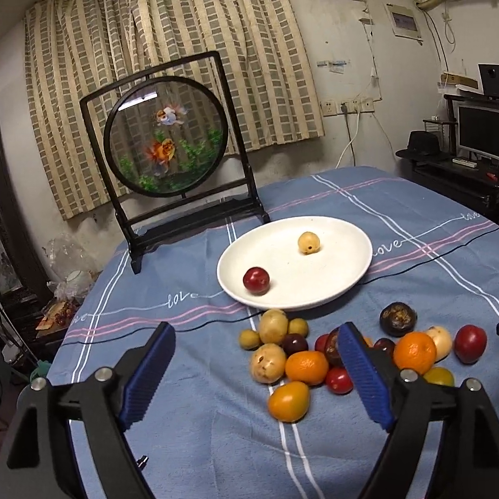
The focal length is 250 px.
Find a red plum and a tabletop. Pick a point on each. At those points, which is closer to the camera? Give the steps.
Red plum: pixel (256, 279), depth: about 35.7 cm
Tabletop: pixel (215, 467), depth: about 16.8 cm
Comparison: 16.8 < 35.7
Closer to the camera: tabletop
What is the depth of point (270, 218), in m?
0.614
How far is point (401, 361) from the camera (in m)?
0.190
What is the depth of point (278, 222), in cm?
50.2
